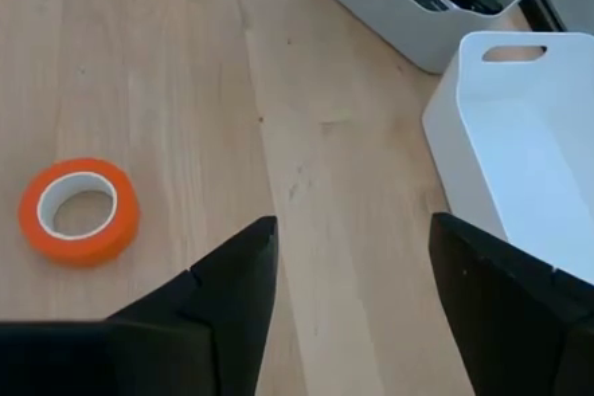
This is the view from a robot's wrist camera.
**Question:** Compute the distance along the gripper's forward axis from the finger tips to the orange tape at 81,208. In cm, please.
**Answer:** 14.9 cm

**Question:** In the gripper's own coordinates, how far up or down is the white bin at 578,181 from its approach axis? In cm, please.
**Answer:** 9.0 cm down

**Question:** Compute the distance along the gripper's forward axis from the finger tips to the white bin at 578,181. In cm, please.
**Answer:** 23.2 cm

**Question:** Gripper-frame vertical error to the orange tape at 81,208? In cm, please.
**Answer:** 7.2 cm down

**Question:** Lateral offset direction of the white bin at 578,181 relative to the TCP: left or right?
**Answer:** Right

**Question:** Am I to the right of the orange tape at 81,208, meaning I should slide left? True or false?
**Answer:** True

